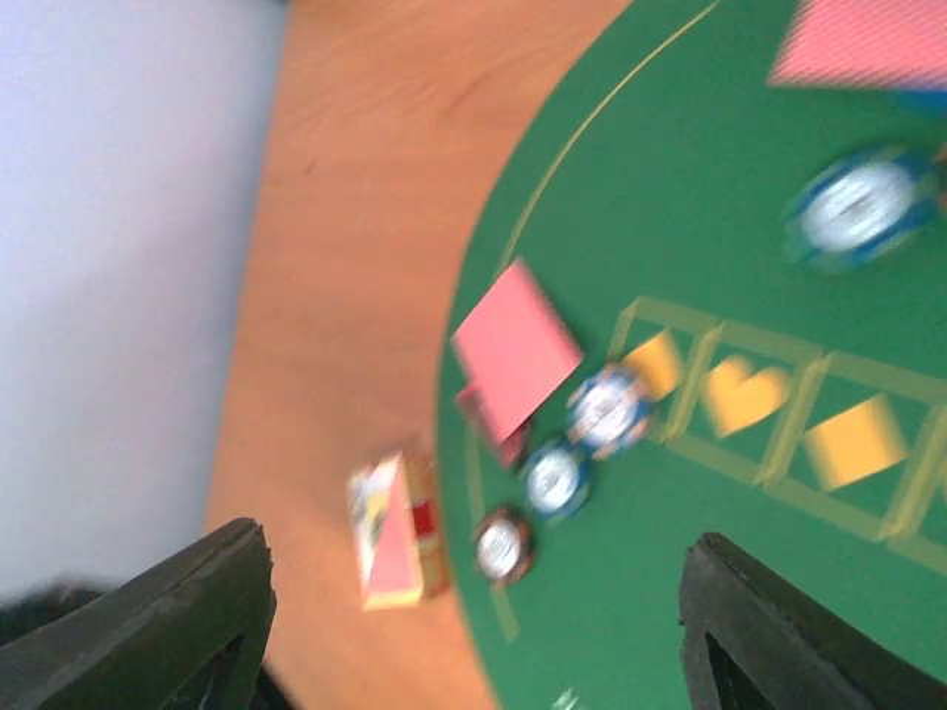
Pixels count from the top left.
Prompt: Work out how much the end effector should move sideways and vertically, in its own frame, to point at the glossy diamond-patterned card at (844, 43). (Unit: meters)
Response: right: 0.14, up: 0.08

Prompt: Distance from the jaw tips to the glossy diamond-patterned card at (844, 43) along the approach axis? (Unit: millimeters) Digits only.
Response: 191

